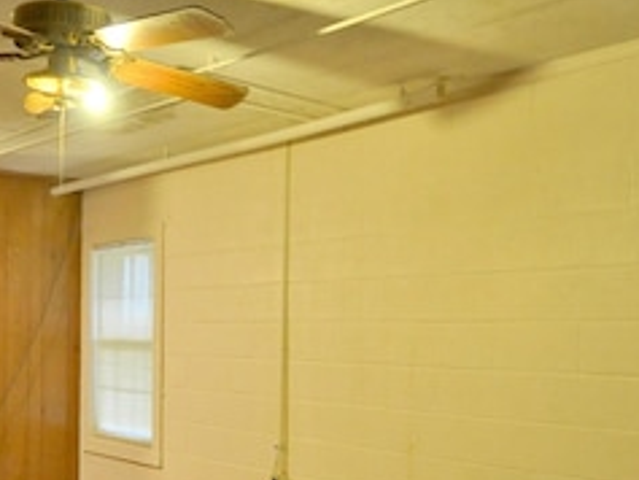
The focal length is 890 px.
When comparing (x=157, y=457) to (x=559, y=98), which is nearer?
(x=559, y=98)

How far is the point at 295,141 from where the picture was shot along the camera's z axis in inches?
188

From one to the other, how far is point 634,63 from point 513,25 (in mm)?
523

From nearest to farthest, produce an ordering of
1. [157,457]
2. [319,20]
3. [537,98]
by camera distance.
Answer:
[319,20] → [537,98] → [157,457]

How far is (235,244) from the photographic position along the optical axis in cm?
515

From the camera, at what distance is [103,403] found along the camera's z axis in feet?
20.3

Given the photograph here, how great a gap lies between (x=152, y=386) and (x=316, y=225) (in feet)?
6.00

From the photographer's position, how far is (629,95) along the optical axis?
3.52 meters

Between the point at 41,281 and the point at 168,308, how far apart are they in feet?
4.04

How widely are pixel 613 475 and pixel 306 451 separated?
5.58ft

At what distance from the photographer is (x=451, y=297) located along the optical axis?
402cm

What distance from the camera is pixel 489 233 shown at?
3.91 m

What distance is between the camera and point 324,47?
3512 millimetres

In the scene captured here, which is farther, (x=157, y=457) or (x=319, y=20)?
(x=157, y=457)

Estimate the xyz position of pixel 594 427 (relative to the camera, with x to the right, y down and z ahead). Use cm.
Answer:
(104, 73, 348)

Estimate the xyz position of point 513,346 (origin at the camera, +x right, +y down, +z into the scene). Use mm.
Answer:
(796, 452, 3774)

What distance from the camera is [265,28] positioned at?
3.28 metres

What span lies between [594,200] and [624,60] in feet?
1.73

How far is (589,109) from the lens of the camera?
11.9 feet

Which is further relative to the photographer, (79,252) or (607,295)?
(79,252)

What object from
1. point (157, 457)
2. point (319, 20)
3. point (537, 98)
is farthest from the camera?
point (157, 457)

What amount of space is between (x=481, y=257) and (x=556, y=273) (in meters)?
0.37

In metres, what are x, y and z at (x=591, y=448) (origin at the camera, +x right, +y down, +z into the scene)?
(1.03, 0.81, 3.48)
